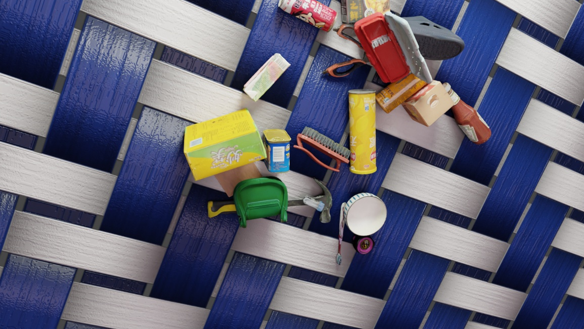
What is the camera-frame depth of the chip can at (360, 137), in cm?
119.7
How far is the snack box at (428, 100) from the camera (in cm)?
120.9
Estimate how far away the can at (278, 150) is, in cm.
113.2
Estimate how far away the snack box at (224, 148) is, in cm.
103.5
